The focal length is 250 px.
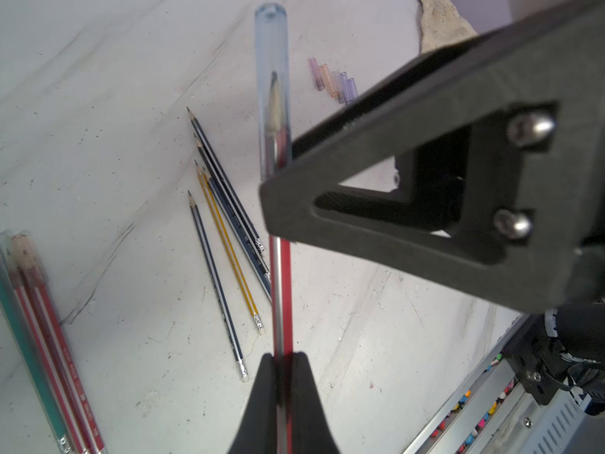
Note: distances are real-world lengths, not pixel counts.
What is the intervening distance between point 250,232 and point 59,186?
0.621 ft

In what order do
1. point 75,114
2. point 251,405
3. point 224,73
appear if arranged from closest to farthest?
point 251,405
point 75,114
point 224,73

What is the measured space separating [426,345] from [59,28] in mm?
544

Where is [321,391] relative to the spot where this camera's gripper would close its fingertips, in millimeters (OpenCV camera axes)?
(24, 106, 164)

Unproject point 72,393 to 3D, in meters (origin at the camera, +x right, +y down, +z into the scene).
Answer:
(-0.188, 0.127, 0.197)

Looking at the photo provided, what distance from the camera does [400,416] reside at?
27.8 cm

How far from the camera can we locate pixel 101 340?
8.41 inches

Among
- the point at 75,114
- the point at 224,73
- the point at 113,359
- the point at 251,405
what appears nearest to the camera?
the point at 251,405

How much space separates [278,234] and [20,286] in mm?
269

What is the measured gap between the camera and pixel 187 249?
0.832ft

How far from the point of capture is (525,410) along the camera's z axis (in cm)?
32.6

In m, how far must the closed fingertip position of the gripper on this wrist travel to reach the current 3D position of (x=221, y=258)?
0.18

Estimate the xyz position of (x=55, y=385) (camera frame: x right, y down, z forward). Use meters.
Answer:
(-0.200, 0.120, 0.194)

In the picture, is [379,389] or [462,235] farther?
[379,389]

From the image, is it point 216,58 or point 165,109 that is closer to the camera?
point 165,109

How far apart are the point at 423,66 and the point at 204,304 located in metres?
0.24

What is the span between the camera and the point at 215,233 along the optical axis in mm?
266

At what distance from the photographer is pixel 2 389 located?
0.611 feet

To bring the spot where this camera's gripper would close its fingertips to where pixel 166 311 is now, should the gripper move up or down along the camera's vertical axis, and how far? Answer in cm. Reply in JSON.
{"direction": "down", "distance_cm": 2.5}

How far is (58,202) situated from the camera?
0.23 metres

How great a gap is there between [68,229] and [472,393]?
463 mm

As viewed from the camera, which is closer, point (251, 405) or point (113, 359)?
point (251, 405)

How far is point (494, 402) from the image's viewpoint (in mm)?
322

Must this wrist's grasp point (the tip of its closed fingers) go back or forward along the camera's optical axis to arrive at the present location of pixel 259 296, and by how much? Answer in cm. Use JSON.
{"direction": "forward", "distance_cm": 16.8}

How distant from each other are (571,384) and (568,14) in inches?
18.61

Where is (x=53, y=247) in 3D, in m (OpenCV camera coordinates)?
(-0.229, 0.018, 0.219)

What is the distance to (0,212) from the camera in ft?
0.70
